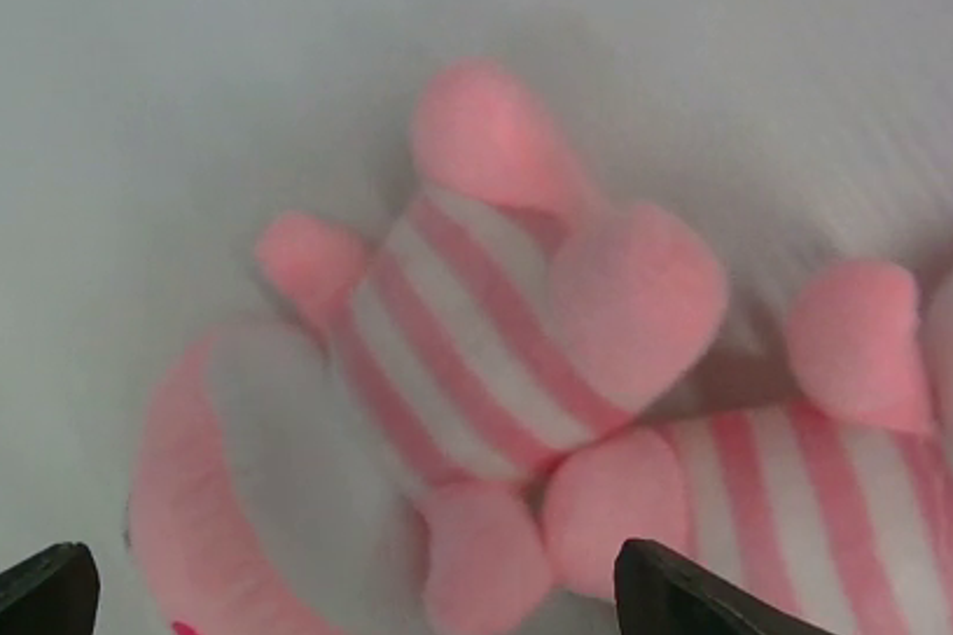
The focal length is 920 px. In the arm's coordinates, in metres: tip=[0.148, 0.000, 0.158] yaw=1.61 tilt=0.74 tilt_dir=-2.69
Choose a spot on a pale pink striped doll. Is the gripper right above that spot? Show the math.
Pale pink striped doll: at (342, 461)
Spot straight below the gripper: (464, 469)
Offset right in the picture ≈ -0.031 m
Offset up in the picture ≈ 0.000 m
Picture right, in the arm's axes = (cos(yaw), sin(yaw)) = (cos(1.61), sin(1.61)) = (-0.039, 0.999)
Picture up, in the arm's axes = (-sin(yaw), cos(yaw)) = (-0.999, -0.039)
Move = offset right * picture right + offset up * picture up = -0.031 * (-0.039, 0.999) + 0.000 * (-0.999, -0.039) = (0.001, -0.031) m
Target = tip + move = (0.148, 0.000) + (0.001, -0.031) = (0.149, -0.031) m
Distance to move = sqrt(0.001^2 + (-0.031)^2) = 0.031 m
Lined up (within 0.02 m)? 0.031 >= 0.02, so no
